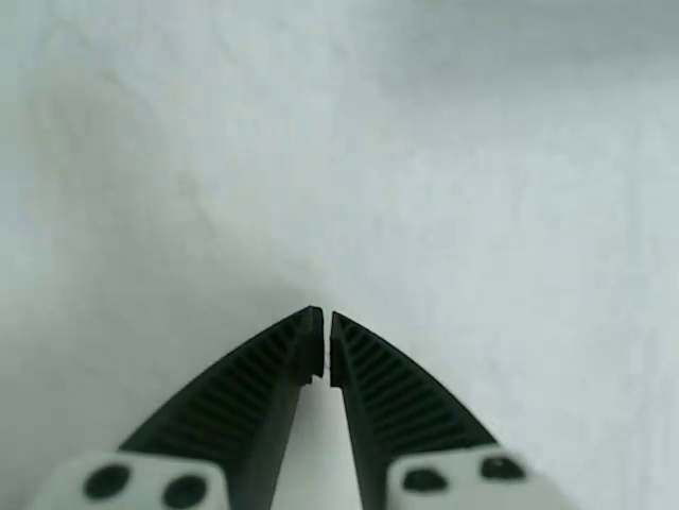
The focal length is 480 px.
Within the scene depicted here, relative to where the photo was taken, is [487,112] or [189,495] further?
[487,112]

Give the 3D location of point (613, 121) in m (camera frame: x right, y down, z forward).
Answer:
(0.079, -0.040, 0.143)

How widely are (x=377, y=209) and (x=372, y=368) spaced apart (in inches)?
2.08

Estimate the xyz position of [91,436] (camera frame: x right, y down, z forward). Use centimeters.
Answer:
(-7.4, 5.1, 13.7)

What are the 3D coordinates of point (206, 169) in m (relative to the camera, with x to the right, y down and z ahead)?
(-0.043, -0.026, 0.145)

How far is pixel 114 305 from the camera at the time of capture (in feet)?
0.462

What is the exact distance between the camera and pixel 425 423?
9.0 centimetres

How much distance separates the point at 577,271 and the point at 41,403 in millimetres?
159

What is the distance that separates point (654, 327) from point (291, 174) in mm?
114

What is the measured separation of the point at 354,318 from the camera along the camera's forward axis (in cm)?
13.9

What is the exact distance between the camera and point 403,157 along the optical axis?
144mm

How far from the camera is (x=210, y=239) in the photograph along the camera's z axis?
0.467 feet

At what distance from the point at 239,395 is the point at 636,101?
0.458ft

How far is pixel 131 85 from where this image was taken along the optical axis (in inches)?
5.82

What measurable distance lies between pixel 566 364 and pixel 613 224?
0.043 meters

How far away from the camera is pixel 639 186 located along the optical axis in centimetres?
14.1

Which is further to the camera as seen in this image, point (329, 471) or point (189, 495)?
point (329, 471)

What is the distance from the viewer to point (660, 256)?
0.455 ft

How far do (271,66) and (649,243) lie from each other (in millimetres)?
124

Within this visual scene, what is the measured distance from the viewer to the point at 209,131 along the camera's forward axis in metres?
0.146

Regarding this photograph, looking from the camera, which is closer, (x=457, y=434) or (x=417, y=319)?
(x=457, y=434)
